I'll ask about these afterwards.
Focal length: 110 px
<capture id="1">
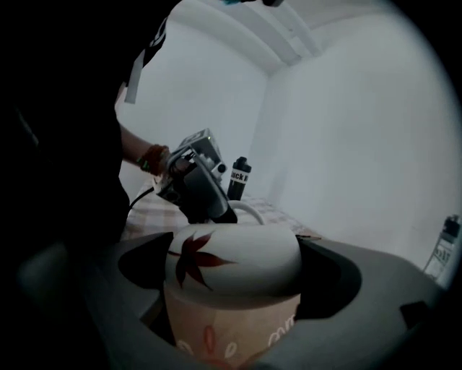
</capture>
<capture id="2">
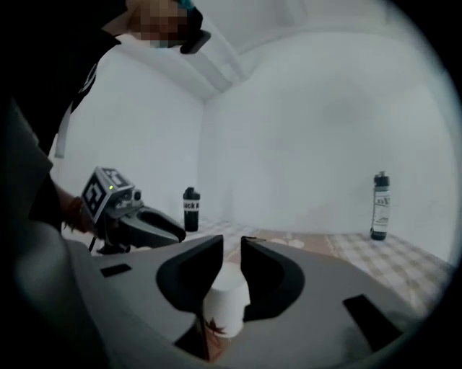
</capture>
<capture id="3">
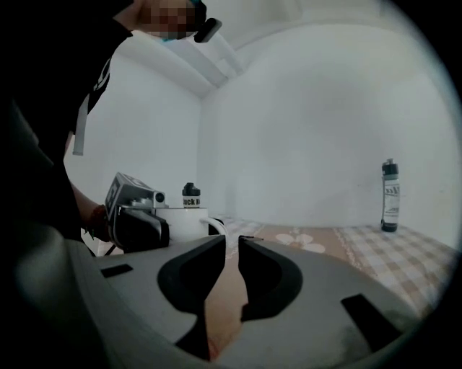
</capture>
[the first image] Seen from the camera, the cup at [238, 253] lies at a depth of 0.06 m.
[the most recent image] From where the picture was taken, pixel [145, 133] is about 0.59 m away.
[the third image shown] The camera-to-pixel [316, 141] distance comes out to 0.41 m.
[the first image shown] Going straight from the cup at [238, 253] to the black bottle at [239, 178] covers 0.42 m.
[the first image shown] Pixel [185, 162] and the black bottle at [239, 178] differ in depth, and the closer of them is pixel [185, 162].
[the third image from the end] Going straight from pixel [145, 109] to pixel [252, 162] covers 0.82 m.
